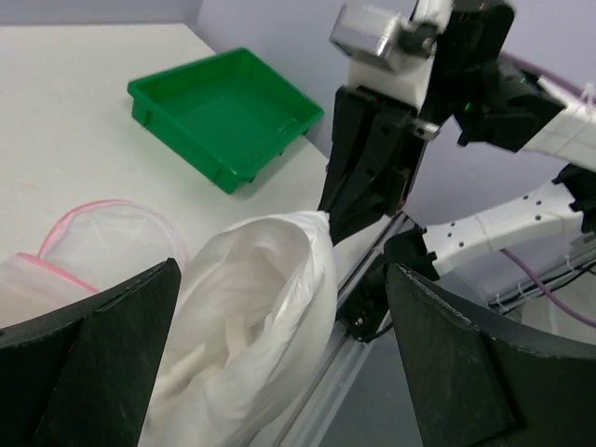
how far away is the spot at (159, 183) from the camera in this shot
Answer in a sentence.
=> From the viewpoint of this photo, the spot at (159, 183) is 0.568 m away.
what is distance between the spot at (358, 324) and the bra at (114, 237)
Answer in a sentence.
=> Measured point to point, the spot at (358, 324) and the bra at (114, 237) are 0.379 m apart.
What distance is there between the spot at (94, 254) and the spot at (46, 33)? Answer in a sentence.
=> Between the spot at (94, 254) and the spot at (46, 33), the distance is 0.463 m.
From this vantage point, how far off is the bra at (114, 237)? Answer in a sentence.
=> The bra at (114, 237) has a depth from the camera of 0.474 m.
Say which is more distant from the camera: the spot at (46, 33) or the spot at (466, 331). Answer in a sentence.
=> Measured from the camera, the farther of the spot at (46, 33) and the spot at (466, 331) is the spot at (46, 33).
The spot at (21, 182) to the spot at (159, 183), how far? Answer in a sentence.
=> Going straight from the spot at (21, 182) to the spot at (159, 183) covers 0.174 m.
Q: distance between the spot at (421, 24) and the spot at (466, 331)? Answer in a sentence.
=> In the real scene, the spot at (421, 24) and the spot at (466, 331) are separated by 0.201 m, point to point.
